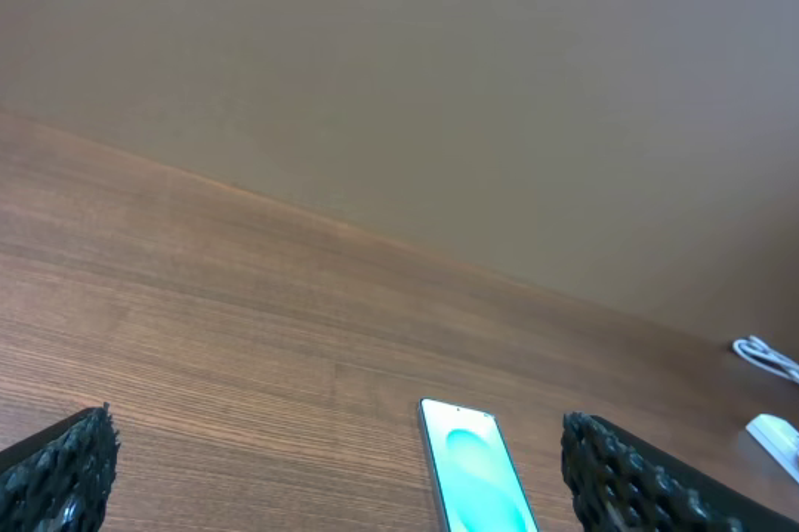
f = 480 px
* **gap fingertips the phone:** 27.2 cm.
